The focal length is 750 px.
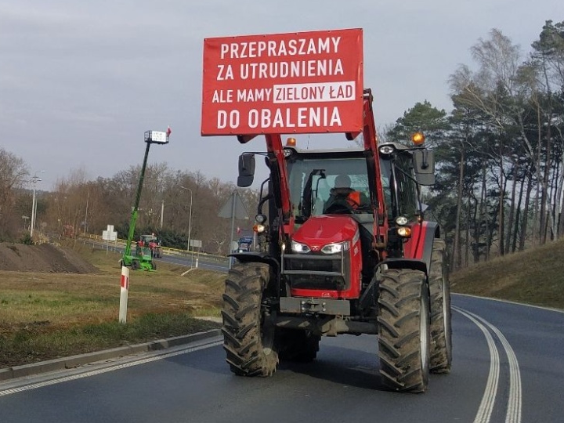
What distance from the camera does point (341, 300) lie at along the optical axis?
8.61 metres

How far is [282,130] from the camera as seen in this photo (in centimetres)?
886

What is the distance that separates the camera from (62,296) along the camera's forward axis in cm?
2124

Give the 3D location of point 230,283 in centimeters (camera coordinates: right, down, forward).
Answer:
(-61, 86, 896)

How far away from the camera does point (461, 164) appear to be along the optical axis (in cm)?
6381

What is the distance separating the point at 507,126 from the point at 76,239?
38298 mm

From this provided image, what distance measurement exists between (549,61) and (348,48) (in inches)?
1803

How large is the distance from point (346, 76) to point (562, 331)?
13460 millimetres

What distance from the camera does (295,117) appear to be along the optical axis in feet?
28.7

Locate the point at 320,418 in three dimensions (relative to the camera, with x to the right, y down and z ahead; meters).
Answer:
(0.37, 1.99, 7.20)

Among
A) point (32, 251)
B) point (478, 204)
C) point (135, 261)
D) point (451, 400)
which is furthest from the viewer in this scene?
point (478, 204)

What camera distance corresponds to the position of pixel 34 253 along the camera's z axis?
146ft

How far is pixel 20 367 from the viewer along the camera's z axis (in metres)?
8.97

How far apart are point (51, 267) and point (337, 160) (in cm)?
3739

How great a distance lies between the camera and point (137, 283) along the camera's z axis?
3346 cm

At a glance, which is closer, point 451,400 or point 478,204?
point 451,400

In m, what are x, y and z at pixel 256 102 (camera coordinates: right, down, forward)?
(-0.30, -1.29, 8.86)

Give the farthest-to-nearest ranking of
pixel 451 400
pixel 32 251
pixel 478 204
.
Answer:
pixel 478 204, pixel 32 251, pixel 451 400

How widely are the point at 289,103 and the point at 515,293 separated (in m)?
36.1

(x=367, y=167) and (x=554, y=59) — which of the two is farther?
(x=554, y=59)

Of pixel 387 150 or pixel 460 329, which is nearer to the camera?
pixel 387 150

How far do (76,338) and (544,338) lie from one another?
10.6 m

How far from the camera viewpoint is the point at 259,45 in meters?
8.89
